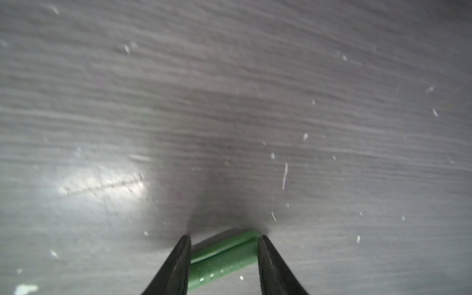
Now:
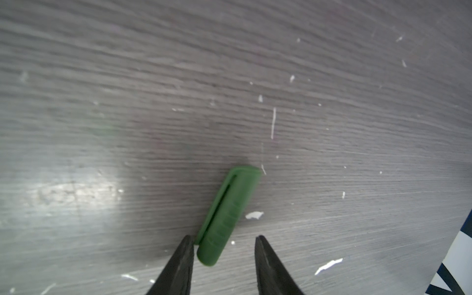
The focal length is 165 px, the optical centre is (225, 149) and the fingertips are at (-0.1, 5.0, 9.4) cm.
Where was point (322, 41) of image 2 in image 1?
[339, 101]
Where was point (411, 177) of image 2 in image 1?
[441, 222]
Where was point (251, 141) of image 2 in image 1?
[262, 192]
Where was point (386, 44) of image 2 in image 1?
[413, 96]
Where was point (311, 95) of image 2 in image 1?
[325, 150]
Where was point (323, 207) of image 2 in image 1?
[335, 250]
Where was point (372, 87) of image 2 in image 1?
[395, 138]
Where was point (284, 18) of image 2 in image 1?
[299, 85]
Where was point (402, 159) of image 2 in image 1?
[430, 205]
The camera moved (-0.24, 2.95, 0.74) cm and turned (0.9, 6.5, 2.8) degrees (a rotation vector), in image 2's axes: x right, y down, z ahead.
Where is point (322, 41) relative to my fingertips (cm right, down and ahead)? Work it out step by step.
Same point in image 1: (339, 101)
Lens distortion: small
Corrected for the turn = (339, 101) rotated by (-0.9, -6.5, -2.8) degrees = (311, 102)
Disparity in y = 102 - 41 = 61 px
Pixels from centre = 102 - 149 = -47 px
Depth = (focal length * move down - pixels from centre * move ahead) / disparity = (165 * 2.95 - (-47) * 0.74) / 61 = (486.75 - (-34.78)) / 61 = 521.53 / 61 = 8.5 cm
Right of the camera: about 5.0 cm
Down from the camera: about -5.2 cm
From the fingertips = (right, down, depth) - fingertips = (5.0, -5.2, 8.5) - (-0.1, 5.0, 9.4) = (5.1, -10.2, -0.9) cm
Between the fingers? no
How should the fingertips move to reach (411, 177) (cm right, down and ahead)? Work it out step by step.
Same point in image 1: (441, 222)
Lens distortion: small, but non-square pixels can throw off triangulation
Depth by eye: about 16.2 cm
Right of the camera: about 18.3 cm
Down from the camera: about 2.6 cm
From the fingertips = (right, down, depth) - fingertips = (18.3, 2.6, 16.2) - (-0.1, 5.0, 9.4) = (18.4, -2.4, 6.8) cm
Between the fingers? no
